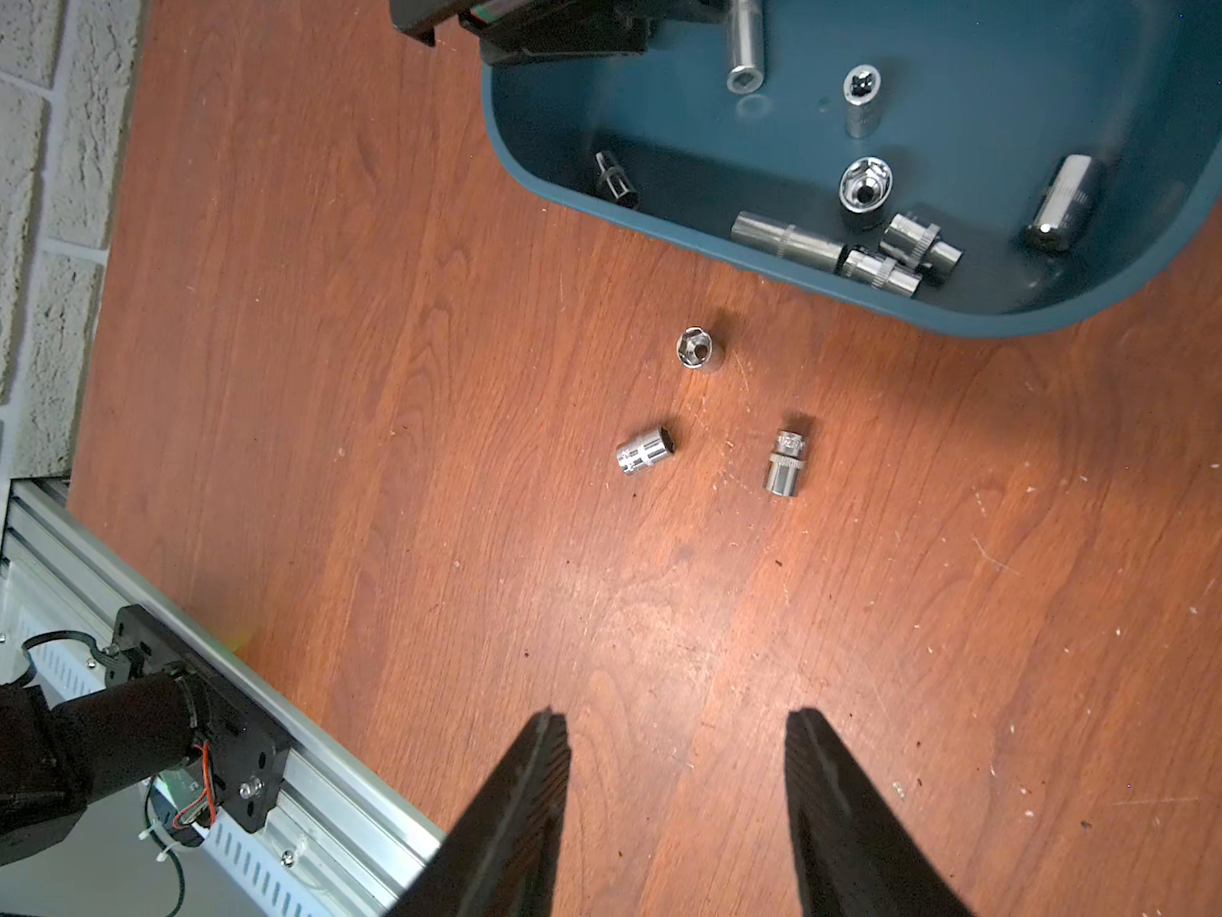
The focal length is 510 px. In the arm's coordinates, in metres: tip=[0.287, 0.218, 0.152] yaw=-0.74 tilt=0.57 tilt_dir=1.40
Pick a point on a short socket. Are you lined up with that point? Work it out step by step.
Short socket: pixel (639, 453)
Spot straight below the gripper: (791, 578)
Offset right in the image ≈ -0.071 m
Offset up in the image ≈ 0.052 m
Image right, in the arm's axes = (cos(yaw), sin(yaw)) = (cos(-0.74), sin(-0.74)) = (0.738, -0.674)
Image up, in the arm's axes = (-sin(yaw), cos(yaw)) = (0.674, 0.738)
Move = offset right × image right + offset up × image up = -0.071 × (0.738, -0.674) + 0.052 × (0.674, 0.738) = (-0.017, 0.086) m
Target = tip + move = (0.287, 0.218) + (-0.017, 0.086) = (0.270, 0.304) m
Length of the move = √((-0.017)² + 0.086²) = 0.088 m
Lined up (within 0.02 m)? 0.088 ≥ 0.02, so no
